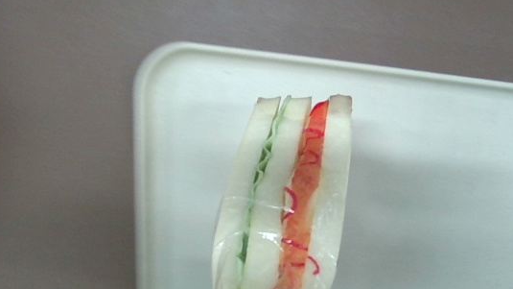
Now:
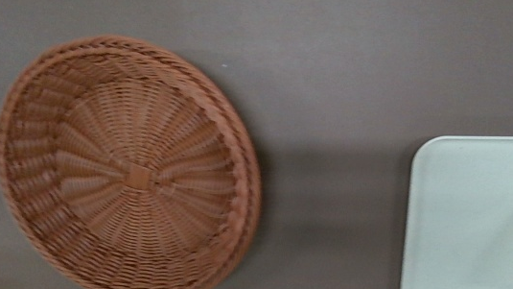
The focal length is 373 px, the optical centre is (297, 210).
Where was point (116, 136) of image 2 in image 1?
out of view
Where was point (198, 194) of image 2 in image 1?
out of view
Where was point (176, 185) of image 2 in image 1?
out of view
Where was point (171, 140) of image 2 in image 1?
out of view
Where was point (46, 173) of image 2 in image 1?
out of view
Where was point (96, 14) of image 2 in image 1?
out of view
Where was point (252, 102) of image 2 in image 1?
out of view
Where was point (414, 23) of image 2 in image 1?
out of view
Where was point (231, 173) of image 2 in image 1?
out of view
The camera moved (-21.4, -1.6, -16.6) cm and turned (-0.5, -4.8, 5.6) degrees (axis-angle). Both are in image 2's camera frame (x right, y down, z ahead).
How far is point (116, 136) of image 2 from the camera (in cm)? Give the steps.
In image 1: out of view, so can't triangulate
Depth by eye ≈ 42.4 cm
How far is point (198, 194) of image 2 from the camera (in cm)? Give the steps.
In image 1: out of view, so can't triangulate
Depth by eye ≈ 43.7 cm
